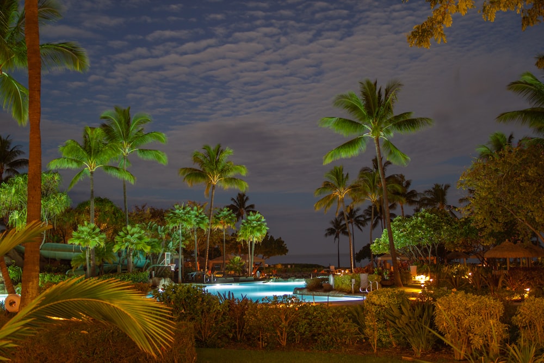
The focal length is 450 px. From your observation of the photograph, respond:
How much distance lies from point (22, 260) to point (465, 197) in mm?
26867

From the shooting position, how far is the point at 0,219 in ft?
102

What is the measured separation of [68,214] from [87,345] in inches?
1164

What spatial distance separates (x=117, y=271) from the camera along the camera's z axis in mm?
30188

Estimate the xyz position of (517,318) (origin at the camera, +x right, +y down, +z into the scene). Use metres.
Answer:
(3.97, 2.21, 7.22)

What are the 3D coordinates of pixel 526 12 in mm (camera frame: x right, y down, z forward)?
(4270, -2831, 7492)

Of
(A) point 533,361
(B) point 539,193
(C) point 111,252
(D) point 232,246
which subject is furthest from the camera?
(D) point 232,246

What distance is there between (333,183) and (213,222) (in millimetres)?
11165

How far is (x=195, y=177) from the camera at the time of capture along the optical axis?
34812 mm

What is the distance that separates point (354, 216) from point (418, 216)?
3338cm

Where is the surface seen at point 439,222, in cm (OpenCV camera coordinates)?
(1041, 256, 2767)

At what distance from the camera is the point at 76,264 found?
1013 inches

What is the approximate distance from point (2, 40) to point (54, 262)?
24491mm

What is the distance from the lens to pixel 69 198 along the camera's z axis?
90.9 ft

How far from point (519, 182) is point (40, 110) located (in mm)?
14396

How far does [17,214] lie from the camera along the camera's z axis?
24297 millimetres

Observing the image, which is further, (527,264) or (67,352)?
(527,264)

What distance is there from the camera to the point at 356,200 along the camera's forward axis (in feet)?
138

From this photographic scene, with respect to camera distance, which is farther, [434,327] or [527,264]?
[527,264]

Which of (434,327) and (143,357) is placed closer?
(143,357)

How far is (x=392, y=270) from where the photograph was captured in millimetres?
26703

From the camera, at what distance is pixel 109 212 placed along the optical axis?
3253 centimetres

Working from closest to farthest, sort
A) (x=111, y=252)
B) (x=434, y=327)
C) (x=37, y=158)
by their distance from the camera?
(x=434, y=327), (x=37, y=158), (x=111, y=252)
